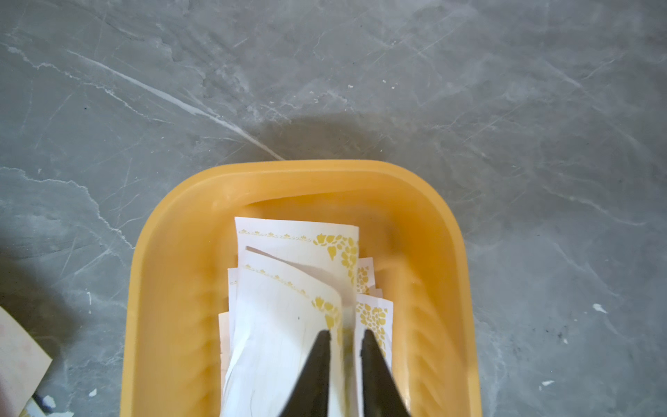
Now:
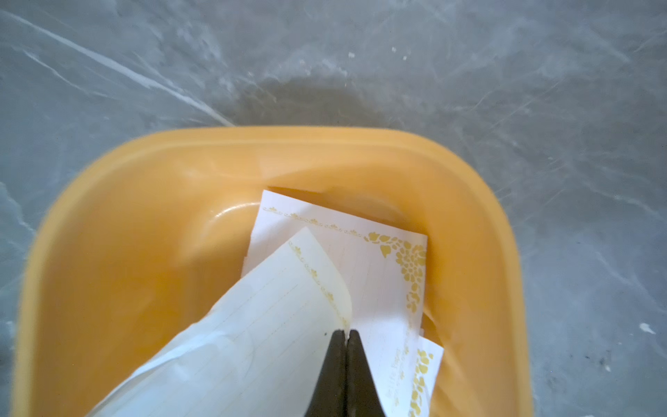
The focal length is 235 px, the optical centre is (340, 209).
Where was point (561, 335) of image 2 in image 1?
[524, 312]
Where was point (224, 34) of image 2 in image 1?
[251, 72]
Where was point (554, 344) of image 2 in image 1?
[518, 319]
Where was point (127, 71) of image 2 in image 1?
[178, 102]
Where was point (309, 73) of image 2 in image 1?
[316, 101]
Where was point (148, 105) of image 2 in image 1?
[193, 127]
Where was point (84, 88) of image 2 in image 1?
[146, 116]
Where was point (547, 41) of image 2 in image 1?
[510, 72]
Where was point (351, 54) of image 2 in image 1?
[350, 86]
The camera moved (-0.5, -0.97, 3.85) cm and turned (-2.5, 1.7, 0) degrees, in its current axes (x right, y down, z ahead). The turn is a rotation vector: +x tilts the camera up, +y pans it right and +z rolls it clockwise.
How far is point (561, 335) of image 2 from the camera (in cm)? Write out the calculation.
Match in image 1: (524, 312)
Lens distortion: small, but non-square pixels can throw off triangulation
Depth: about 15.0 cm
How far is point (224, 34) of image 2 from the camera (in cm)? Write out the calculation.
Match in image 1: (251, 72)
Lens distortion: small, but non-square pixels can throw off triangulation
Depth: about 15.7 cm
